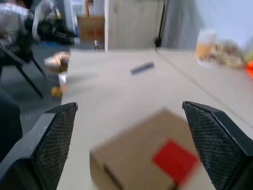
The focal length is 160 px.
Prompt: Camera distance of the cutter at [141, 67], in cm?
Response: 56.1 cm

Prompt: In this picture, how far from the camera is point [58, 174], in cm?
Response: 7.1 cm

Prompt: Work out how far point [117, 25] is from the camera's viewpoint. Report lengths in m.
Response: 1.086 m

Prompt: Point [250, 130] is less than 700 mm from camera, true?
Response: yes

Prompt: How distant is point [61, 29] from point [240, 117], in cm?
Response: 49.2 cm

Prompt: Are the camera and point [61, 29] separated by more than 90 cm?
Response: no

